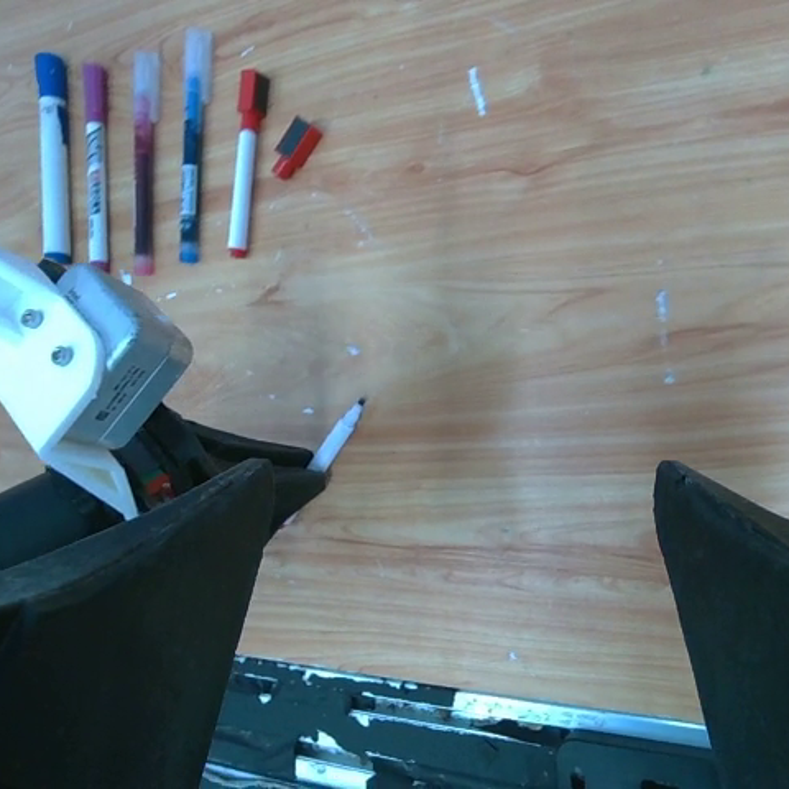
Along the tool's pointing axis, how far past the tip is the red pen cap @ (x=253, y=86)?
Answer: about 279mm
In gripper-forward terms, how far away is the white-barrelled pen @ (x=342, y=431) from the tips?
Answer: about 119mm
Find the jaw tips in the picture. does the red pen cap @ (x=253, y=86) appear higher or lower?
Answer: higher
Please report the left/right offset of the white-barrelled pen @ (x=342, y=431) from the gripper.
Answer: left 59mm
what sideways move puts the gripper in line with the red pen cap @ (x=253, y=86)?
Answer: left 113mm
